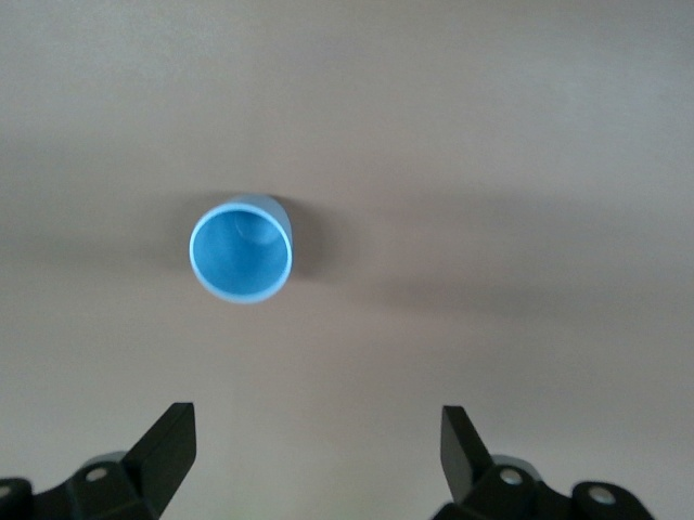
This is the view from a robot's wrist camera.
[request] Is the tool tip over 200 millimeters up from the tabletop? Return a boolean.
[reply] True.
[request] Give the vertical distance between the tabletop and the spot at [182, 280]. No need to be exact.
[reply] 0 millimeters.
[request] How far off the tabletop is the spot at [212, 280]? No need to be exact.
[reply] 94 millimeters.
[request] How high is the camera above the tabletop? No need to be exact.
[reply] 411 millimeters.
